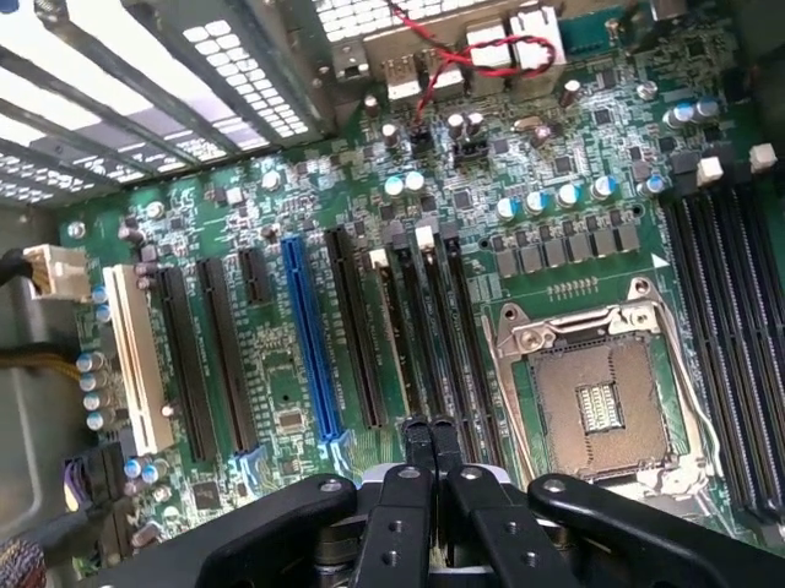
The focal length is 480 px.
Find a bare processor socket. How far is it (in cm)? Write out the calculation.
Position in the image: (601, 398)
Opposite edges: (586, 346), (614, 475)
Span in the image = sqrt((614 - 586)^2 + (475 - 346)^2) = 132 px
True span: about 5.6 cm
Depth = focal length * true span / span in the image = 480 * 5.6 / 132 = 20.4 cm
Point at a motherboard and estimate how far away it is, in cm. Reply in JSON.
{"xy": [540, 184], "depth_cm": 21.0}
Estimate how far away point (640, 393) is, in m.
0.202
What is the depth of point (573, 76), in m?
0.210
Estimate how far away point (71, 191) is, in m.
0.219
